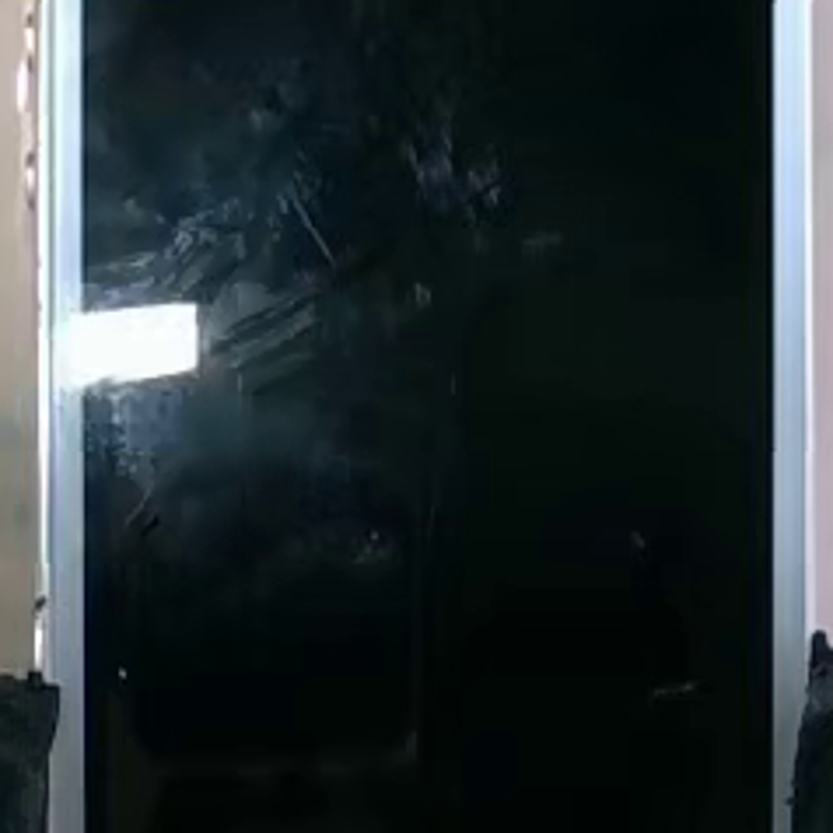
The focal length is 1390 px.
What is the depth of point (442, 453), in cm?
9.4
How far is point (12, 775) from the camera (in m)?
0.085
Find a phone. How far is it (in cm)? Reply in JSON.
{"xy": [428, 516], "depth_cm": 9.4}
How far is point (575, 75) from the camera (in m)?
0.093
